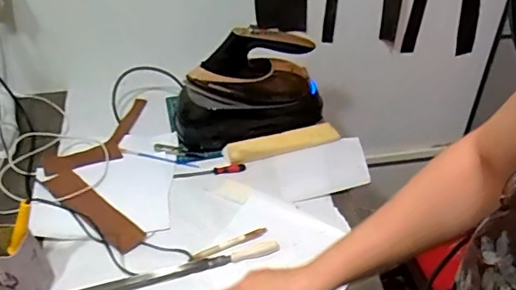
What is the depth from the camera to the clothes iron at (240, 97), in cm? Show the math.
Opposite edges: (177, 103), (323, 103)
Actual span across the view: about 28.4 cm
Apparent span = 323 - 177 = 146 px
Focal length: about 500 px
Distance = focal length * actual span / apparent span = 500 * 28.4 / 146 = 97.3 cm
